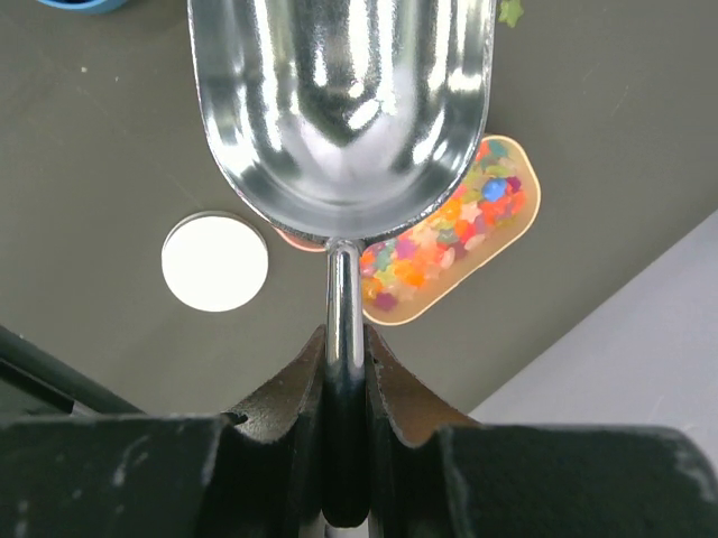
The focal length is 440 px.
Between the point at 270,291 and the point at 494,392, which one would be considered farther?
the point at 494,392

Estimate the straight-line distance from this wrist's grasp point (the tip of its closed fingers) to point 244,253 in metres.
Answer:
0.24

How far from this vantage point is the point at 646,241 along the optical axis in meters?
0.51

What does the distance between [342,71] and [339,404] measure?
0.07 m

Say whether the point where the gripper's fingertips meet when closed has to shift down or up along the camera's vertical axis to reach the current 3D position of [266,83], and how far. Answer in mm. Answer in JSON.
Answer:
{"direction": "up", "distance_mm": 63}

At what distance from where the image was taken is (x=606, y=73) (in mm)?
406

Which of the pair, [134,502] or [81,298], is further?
[81,298]

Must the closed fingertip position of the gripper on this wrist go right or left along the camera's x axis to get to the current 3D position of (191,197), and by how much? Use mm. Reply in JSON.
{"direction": "left", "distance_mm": 130}

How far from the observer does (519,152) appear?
367mm

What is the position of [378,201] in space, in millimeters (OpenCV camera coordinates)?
(5, -17, 105)

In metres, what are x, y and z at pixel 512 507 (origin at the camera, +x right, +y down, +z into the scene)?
(0.011, 0.017, 0.031)

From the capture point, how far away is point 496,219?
1.341 ft

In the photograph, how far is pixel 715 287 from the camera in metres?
0.49

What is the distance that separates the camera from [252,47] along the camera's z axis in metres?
0.10

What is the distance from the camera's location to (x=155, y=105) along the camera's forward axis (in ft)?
1.04

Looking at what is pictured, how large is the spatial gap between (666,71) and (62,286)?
1.909 feet

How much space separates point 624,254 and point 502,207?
0.21 m

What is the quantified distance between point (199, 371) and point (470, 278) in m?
0.29

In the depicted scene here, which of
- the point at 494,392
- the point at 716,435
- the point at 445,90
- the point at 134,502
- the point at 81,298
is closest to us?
the point at 134,502

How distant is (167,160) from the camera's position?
0.33 m

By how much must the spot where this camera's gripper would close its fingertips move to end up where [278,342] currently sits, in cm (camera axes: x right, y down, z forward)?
(-7.4, 4.7, 27.8)

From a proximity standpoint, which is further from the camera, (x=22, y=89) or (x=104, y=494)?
(x=22, y=89)

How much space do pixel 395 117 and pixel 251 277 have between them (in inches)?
11.85

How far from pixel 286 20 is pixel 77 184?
300 millimetres

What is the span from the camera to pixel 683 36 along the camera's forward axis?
1.355 ft

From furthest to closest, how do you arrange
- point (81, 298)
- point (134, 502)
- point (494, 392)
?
point (494, 392)
point (81, 298)
point (134, 502)

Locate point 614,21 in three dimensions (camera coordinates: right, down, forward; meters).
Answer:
(0.228, -0.224, 0.387)
